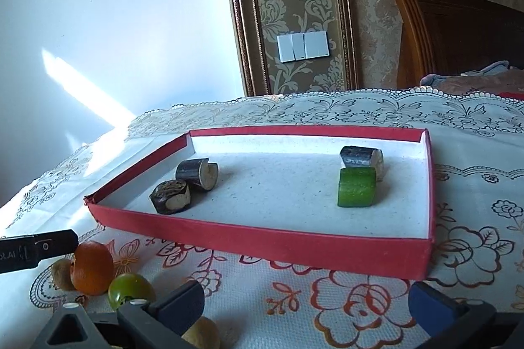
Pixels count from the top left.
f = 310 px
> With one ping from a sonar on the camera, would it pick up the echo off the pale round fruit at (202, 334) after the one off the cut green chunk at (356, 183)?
no
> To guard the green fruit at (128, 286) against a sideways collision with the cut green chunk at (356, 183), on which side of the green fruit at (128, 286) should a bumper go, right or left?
right
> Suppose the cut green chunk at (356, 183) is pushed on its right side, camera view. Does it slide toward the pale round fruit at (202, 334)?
yes
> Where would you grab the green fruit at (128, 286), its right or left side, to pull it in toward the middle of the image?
right
